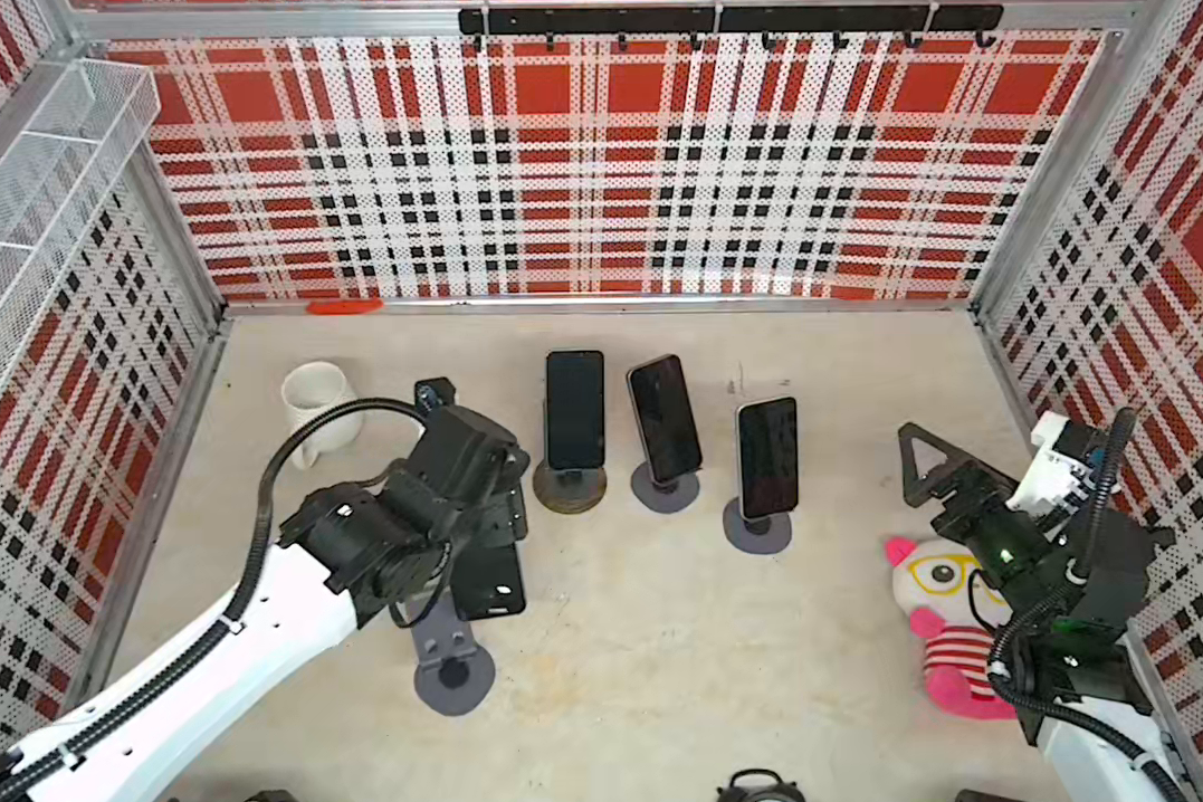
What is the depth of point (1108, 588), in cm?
57.2
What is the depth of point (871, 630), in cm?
91.3
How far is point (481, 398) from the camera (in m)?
1.12
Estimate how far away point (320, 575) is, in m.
0.49
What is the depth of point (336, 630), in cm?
49.9
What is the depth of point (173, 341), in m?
1.18
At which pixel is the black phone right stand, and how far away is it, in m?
(767, 483), 0.922 m
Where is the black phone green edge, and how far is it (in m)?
(576, 381), 0.948 m
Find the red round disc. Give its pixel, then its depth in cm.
(321, 306), 123.6 cm
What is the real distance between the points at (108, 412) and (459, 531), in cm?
63.9
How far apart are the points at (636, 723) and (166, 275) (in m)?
0.88
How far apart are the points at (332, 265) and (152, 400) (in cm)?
31.5
